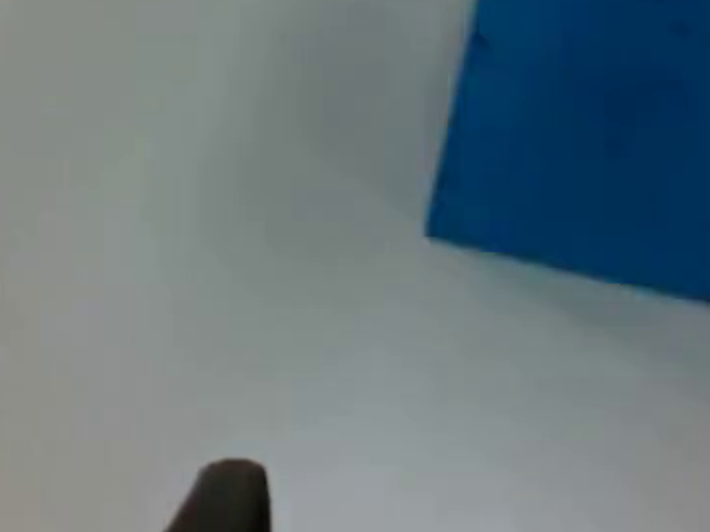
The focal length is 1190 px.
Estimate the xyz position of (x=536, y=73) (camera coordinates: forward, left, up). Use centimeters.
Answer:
(18.9, -2.9, 3.1)

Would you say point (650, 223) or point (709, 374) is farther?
point (709, 374)

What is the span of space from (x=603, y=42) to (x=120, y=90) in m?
0.104

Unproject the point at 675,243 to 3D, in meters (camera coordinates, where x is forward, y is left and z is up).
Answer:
(0.186, -0.049, 0.004)

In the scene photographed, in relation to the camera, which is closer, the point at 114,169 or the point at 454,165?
the point at 454,165

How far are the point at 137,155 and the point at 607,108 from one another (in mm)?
100

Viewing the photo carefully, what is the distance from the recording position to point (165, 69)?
24.3 centimetres

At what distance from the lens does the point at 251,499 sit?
0.105 m

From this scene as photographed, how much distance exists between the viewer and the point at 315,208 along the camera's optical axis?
0.239m

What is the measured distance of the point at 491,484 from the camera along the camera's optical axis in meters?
0.233

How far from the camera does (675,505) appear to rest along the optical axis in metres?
0.230

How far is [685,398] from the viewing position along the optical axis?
231 mm

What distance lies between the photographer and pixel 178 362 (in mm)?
240

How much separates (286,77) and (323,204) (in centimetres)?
2.7

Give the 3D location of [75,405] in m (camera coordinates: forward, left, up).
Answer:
(0.241, 0.057, -0.028)

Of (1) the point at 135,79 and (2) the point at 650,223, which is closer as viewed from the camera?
(2) the point at 650,223

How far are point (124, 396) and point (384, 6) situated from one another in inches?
3.73

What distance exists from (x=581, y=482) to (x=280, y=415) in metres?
0.059

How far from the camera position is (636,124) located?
0.612 feet

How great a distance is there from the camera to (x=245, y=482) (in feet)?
0.359

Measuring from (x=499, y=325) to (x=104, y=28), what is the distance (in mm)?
101
